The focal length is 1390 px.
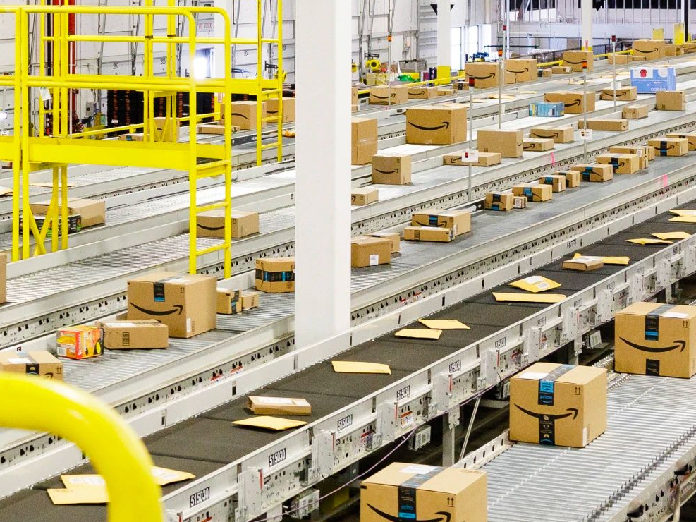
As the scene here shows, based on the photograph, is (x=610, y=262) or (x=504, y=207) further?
(x=504, y=207)

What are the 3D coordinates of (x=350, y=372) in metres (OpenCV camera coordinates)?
(0.02, 0.66, 8.20)

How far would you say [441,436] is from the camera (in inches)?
411

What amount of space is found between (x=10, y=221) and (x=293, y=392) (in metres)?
5.26

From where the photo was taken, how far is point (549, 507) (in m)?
6.23

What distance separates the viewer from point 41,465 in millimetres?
6157

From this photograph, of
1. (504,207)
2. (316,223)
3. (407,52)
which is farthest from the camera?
(407,52)

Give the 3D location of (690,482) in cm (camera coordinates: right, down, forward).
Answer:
(173, 112, 706)

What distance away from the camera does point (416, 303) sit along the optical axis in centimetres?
952

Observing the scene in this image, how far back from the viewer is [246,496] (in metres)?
6.01

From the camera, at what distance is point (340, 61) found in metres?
8.65

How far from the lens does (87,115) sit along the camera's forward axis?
75.8 ft

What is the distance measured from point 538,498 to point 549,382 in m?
0.89

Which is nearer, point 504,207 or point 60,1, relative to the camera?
point 504,207

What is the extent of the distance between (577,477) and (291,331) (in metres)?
3.09

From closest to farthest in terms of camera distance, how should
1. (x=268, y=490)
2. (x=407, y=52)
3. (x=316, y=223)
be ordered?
1. (x=268, y=490)
2. (x=316, y=223)
3. (x=407, y=52)

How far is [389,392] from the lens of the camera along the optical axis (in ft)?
24.0

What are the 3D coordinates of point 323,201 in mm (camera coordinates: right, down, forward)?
(-157, -379, 8848)

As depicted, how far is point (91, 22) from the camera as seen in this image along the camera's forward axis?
24615 mm

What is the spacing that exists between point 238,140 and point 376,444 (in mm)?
10218

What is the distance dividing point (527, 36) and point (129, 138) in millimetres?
24805

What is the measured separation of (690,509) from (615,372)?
0.96 metres

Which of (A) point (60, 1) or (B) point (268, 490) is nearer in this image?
(B) point (268, 490)
